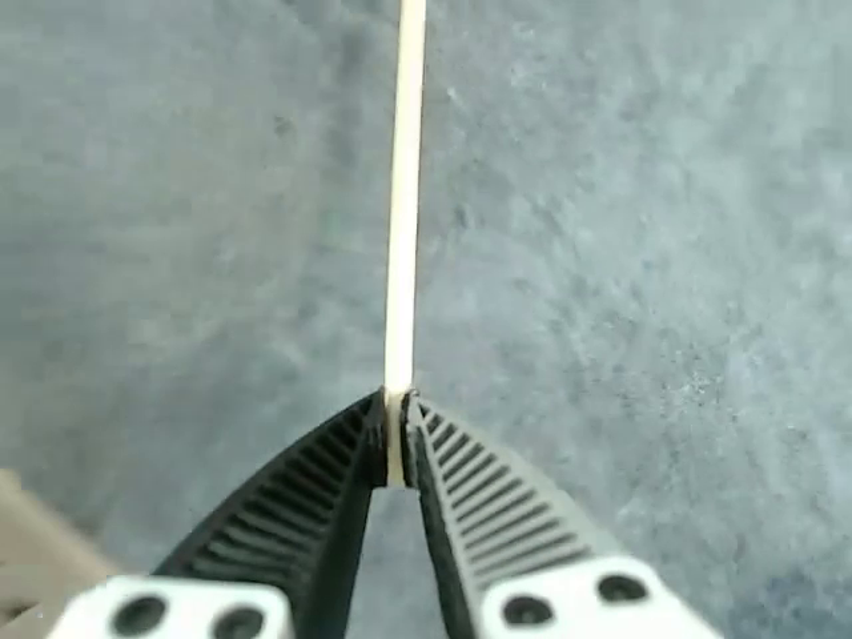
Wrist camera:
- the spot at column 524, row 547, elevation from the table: 9.6 centimeters.
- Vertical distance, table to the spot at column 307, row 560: 10.1 centimeters.
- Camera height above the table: 17.7 centimeters.
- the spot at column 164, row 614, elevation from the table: 11.4 centimeters.
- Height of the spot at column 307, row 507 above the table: 9.0 centimeters.
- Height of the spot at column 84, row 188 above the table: 0.0 centimeters.
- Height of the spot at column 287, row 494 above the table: 8.8 centimeters.
